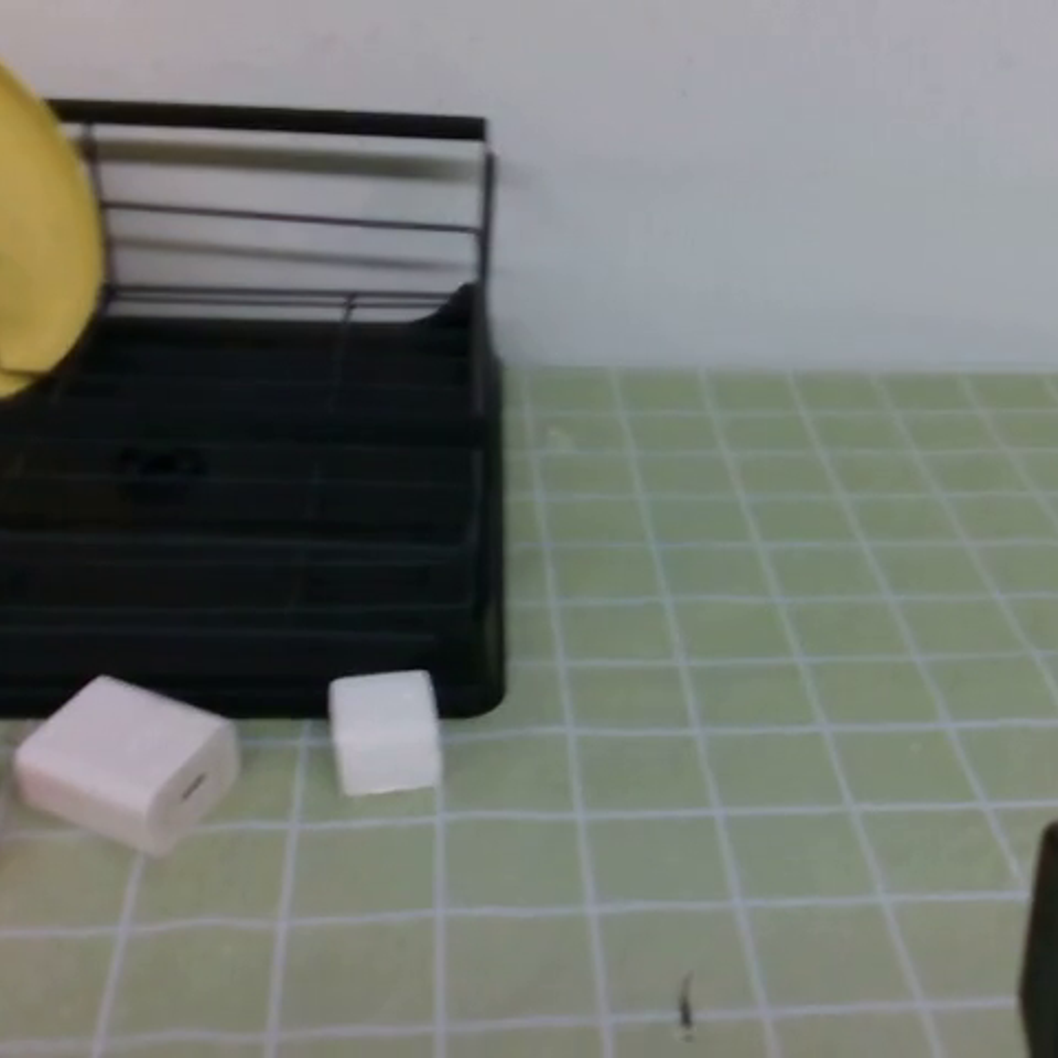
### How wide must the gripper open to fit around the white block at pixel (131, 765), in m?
0.064 meters

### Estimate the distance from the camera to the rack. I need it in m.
0.577 meters

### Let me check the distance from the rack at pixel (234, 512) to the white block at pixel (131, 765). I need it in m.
0.160 meters

